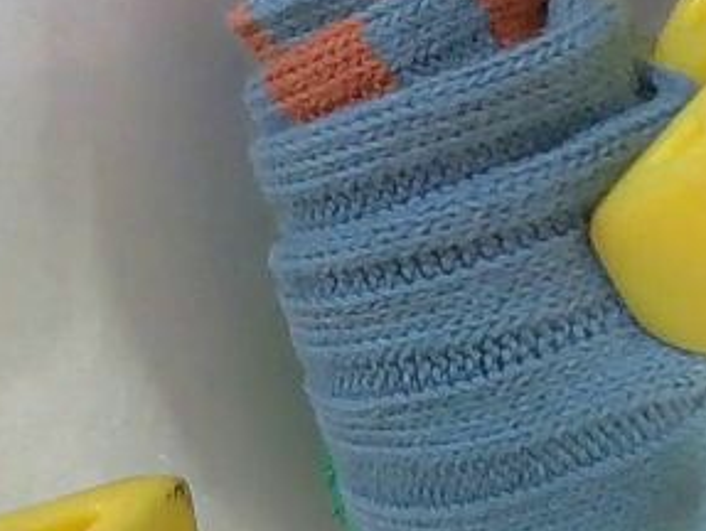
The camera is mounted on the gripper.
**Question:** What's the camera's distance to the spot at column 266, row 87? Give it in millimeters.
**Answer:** about 93 millimeters

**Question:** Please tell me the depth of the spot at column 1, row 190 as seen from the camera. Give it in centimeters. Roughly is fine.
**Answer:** about 11 centimeters

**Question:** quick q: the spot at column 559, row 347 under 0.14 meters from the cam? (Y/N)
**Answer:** Y

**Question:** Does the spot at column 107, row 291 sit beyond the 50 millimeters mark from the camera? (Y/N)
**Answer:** Y

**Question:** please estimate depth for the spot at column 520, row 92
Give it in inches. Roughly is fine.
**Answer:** about 3 inches

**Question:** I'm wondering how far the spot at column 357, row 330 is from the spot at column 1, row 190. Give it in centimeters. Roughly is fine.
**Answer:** about 4 centimeters

